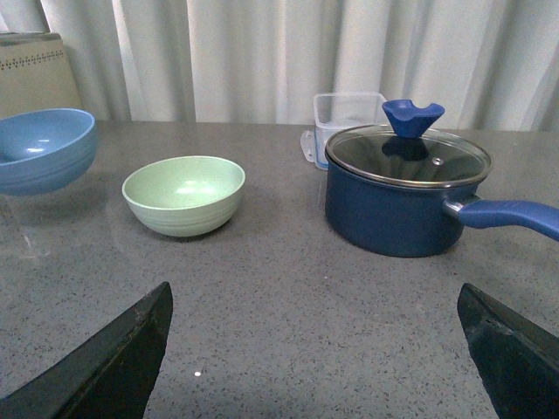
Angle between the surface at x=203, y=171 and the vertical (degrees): 14
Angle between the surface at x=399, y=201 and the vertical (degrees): 4
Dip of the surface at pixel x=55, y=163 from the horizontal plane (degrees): 80
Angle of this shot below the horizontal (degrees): 30
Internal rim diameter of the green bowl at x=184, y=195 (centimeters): 12.7
